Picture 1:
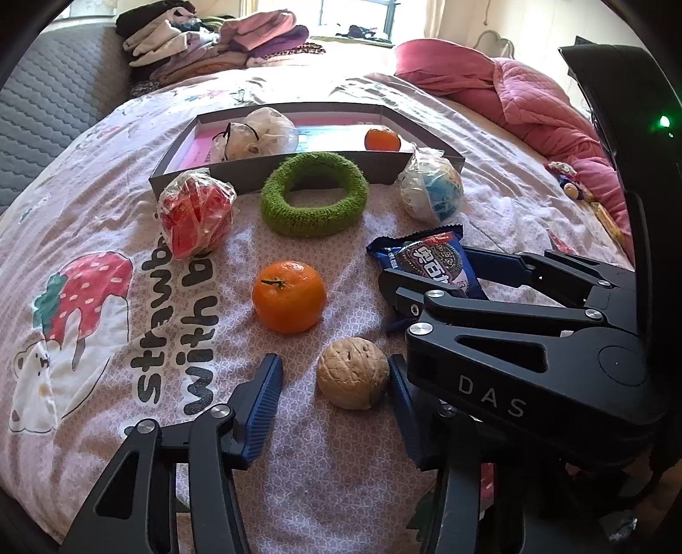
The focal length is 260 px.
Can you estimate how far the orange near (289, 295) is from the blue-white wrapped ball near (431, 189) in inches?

4.6

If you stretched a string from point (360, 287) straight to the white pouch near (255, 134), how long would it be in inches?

6.6

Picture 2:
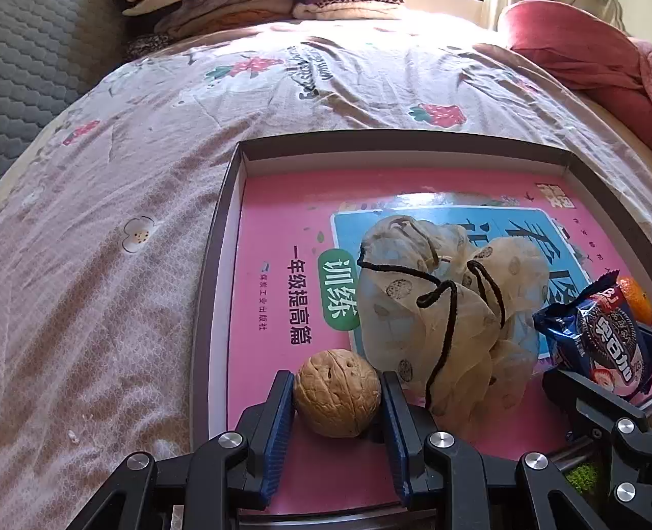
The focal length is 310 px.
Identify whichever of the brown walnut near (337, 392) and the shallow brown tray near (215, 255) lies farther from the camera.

shallow brown tray

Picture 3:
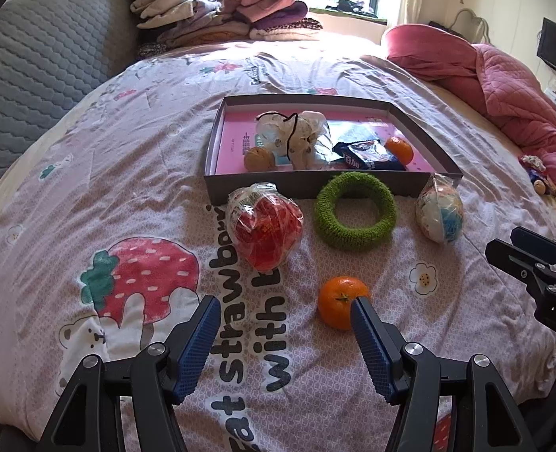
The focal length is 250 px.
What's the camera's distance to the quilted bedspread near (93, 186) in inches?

9.9

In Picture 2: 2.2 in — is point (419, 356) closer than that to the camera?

no

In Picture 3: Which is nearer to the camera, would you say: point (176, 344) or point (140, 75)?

point (176, 344)

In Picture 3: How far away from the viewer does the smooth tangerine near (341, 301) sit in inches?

6.0

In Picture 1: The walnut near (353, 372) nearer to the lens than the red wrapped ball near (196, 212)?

yes

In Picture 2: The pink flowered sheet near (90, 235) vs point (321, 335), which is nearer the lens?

point (321, 335)

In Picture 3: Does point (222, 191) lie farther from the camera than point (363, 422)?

yes

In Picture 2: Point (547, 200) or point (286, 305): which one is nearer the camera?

point (286, 305)

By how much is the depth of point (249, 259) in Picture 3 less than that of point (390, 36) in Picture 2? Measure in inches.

13.9

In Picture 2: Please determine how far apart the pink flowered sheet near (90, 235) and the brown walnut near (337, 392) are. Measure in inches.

8.8

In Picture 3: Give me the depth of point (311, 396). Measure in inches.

5.1

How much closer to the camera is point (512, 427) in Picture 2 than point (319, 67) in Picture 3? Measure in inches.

18.5

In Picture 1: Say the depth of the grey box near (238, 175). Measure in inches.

7.3

